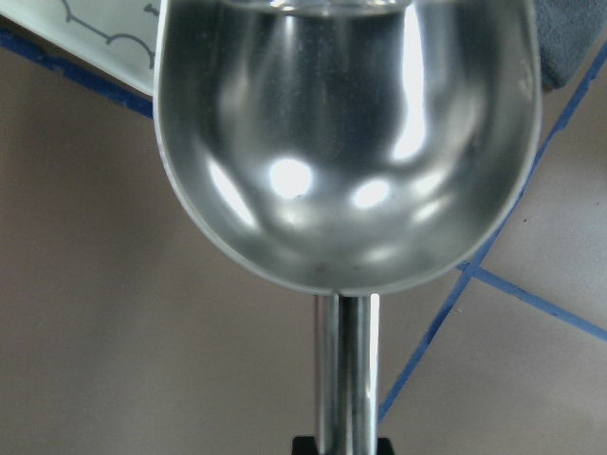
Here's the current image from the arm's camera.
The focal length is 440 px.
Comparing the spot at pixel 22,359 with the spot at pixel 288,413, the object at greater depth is the spot at pixel 288,413.
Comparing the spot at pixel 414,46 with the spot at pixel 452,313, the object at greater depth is the spot at pixel 452,313.
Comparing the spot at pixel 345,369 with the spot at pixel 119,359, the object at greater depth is the spot at pixel 119,359.
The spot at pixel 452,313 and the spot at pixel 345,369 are 29.7 cm apart.
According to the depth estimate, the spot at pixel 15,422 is 31.4 cm from the camera.
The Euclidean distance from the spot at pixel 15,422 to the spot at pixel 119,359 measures 8.6 cm.
